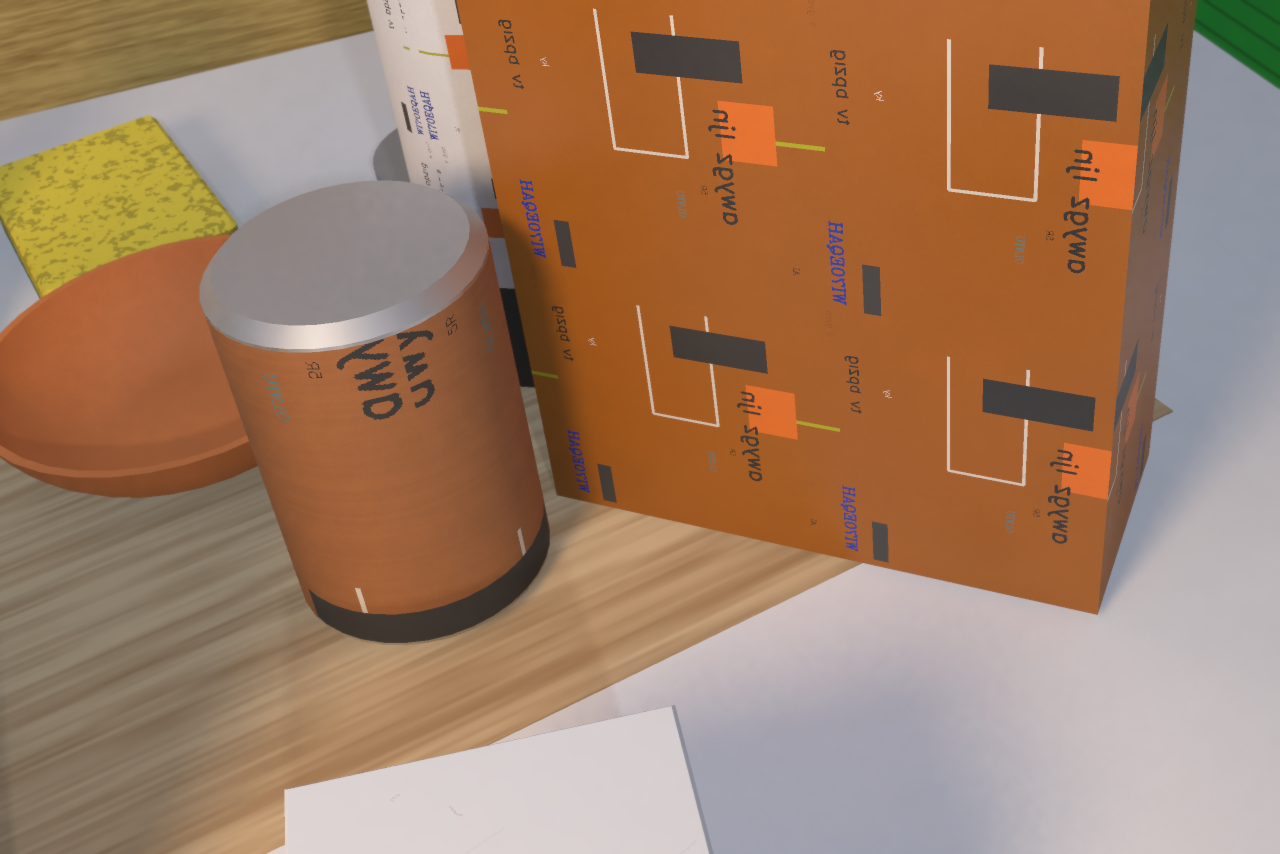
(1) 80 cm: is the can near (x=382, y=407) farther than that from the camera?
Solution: No.
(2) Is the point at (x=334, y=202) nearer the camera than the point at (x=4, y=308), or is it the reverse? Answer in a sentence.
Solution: The point at (x=334, y=202) is nearer the lens.
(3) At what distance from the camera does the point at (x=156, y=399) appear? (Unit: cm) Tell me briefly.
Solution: About 54.7 cm from the camera.
